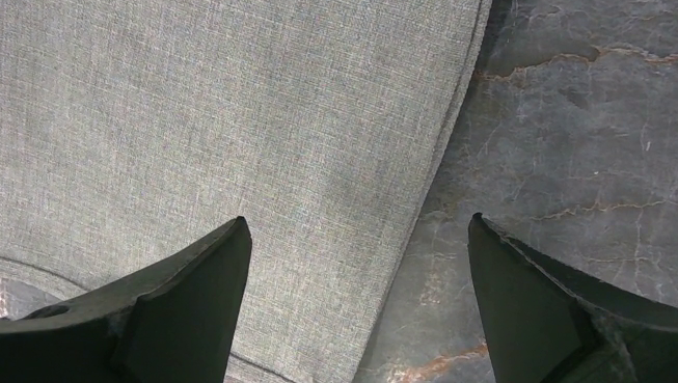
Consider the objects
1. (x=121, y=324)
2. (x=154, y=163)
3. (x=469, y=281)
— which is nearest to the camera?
(x=121, y=324)

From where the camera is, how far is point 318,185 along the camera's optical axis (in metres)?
0.196

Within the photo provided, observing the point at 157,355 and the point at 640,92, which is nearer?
the point at 157,355

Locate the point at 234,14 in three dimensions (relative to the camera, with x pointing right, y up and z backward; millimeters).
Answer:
(-43, 73, -184)

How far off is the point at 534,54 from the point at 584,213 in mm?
65

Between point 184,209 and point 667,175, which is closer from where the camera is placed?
point 667,175

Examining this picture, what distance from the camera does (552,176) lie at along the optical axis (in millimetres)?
170

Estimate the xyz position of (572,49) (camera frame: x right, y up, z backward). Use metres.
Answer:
(0.085, 0.052, -0.156)

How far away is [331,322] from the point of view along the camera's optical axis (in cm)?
21.5

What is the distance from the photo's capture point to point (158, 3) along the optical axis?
0.191 meters

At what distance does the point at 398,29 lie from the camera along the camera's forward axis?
17.0 cm

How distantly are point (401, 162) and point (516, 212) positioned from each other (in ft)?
0.167

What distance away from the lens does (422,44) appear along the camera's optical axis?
0.169 meters

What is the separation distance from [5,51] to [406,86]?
0.191m

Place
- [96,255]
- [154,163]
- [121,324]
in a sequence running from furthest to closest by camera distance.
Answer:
[96,255], [154,163], [121,324]

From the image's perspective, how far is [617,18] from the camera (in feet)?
0.490

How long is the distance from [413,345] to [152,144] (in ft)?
0.500

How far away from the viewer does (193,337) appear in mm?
101

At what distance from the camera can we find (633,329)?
2.31 inches

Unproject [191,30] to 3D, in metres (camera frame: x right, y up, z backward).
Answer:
(-0.062, 0.068, -0.190)

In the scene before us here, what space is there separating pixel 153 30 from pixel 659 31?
197 mm

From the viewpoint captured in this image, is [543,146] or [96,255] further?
[96,255]
